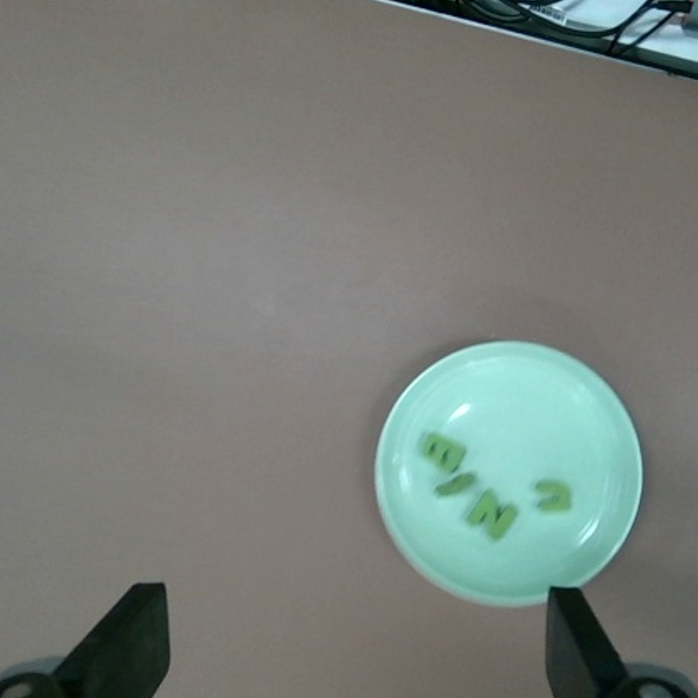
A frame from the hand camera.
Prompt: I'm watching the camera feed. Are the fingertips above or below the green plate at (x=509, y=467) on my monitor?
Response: The fingertips appear below the green plate at (x=509, y=467) in the picture.

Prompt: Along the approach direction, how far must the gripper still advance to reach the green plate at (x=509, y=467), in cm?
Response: The green plate at (x=509, y=467) is 34.3 centimeters ahead.

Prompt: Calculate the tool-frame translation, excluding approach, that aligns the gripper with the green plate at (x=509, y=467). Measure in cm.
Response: It's 9.8 centimeters right and 3.8 centimeters down in the gripper's frame.

